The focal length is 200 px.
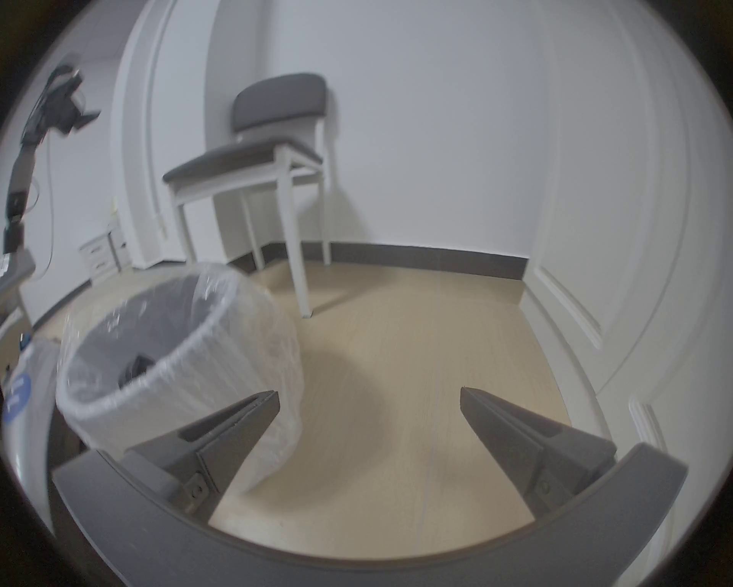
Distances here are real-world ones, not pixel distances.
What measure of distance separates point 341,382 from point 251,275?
2.321ft

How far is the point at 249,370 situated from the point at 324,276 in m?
0.636

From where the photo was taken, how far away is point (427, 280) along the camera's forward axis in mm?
697

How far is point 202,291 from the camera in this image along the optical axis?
21.8cm

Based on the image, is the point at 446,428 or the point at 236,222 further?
the point at 236,222

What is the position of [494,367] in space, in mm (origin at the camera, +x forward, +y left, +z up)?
(350, -265, -150)

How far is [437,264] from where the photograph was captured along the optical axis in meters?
0.753

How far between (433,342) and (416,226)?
463 mm

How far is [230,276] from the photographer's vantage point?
190mm

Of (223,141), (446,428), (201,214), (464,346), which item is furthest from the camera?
(201,214)

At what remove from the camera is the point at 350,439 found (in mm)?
257

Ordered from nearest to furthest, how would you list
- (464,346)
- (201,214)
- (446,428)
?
1. (446,428)
2. (464,346)
3. (201,214)

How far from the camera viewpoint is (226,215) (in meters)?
0.657

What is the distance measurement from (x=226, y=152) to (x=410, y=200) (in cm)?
58.9

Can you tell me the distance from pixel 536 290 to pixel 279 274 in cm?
90.1

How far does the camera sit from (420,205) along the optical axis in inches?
26.46

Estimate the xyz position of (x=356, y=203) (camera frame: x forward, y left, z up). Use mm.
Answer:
(734, 38, 357)

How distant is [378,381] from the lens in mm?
349

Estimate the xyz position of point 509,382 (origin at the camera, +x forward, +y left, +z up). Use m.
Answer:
(0.313, -0.277, -0.170)

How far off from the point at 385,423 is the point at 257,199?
0.958m

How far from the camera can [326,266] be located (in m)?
0.858

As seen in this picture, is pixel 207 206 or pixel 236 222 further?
pixel 236 222

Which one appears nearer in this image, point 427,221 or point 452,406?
point 452,406
